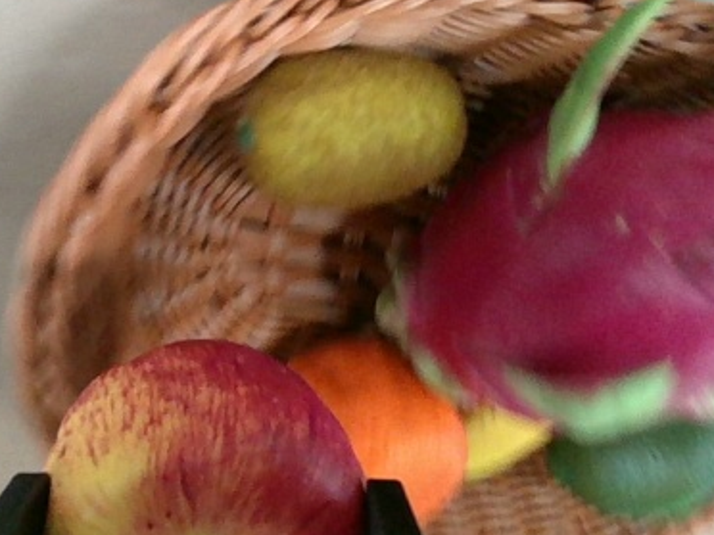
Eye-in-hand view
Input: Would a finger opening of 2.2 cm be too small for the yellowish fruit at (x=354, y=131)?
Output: Yes.
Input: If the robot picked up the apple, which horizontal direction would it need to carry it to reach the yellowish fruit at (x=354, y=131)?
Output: Right.
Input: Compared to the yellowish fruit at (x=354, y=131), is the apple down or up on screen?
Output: Down.
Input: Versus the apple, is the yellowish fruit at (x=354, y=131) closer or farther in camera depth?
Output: Farther.
